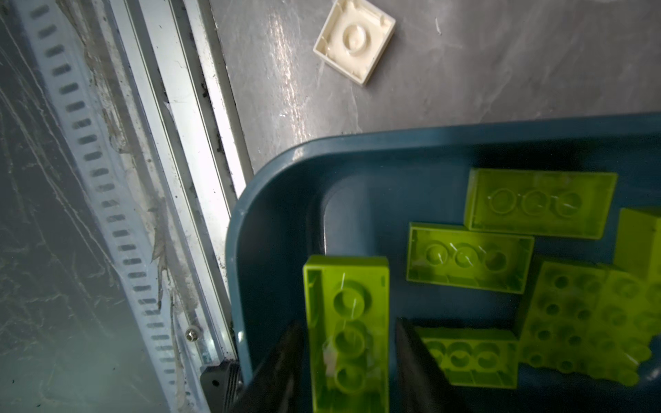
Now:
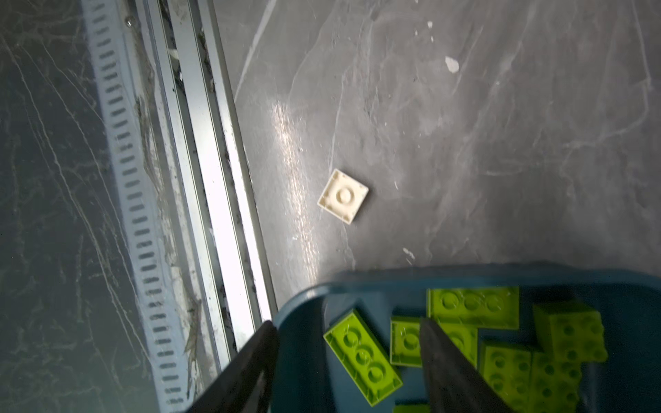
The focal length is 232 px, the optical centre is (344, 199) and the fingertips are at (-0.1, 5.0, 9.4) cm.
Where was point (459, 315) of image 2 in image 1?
[512, 221]
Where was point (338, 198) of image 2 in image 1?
[346, 42]
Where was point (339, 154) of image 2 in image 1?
out of view
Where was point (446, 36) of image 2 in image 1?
out of view
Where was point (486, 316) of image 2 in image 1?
[552, 223]
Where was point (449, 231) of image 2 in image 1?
[512, 102]
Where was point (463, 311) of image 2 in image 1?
[520, 217]
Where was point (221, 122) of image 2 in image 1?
out of view
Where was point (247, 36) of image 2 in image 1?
out of view
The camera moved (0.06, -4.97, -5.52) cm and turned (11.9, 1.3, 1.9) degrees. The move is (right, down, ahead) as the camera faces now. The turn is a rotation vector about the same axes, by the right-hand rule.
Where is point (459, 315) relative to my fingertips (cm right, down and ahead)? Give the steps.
Same point in image 1: (512, 221)
Lens distortion: small
Corrected for the turn = (512, 221) rotated by (-11.9, -1.3, -1.9) degrees = (512, 265)
Shift in x = 512 − 459 = 53 px
Pixels from centre = 512 − 344 = 168 px
Depth = (focal length × move right − pixels from centre × move ahead) ÷ shift = (232 × 0.06 − 168 × (-5.52)) ÷ 53 = (13.92 − (-927.36)) ÷ 53 = 941.28 ÷ 53 = 17.8 cm
Right of the camera ≈ 8.8 cm
Down from the camera ≈ 8.4 cm
Offset = (right, down, depth) − fingertips = (8.8, 8.4, 17.8) − (-0.1, 5.0, 9.4) = (8.9, 3.4, 8.4) cm
If I closed now, would that point be between the fingertips? no
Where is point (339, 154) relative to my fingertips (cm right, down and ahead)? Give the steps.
Same point in image 1: out of view, so can't triangulate
Depth by eye ≈ 20.0 cm
Right of the camera ≈ -0.4 cm
Down from the camera ≈ -3.6 cm
Offset = (right, down, depth) − fingertips = (-0.4, -3.6, 20.0) − (-0.1, 5.0, 9.4) = (-0.3, -8.6, 10.6) cm
If I closed now, would that point be between the fingertips? no
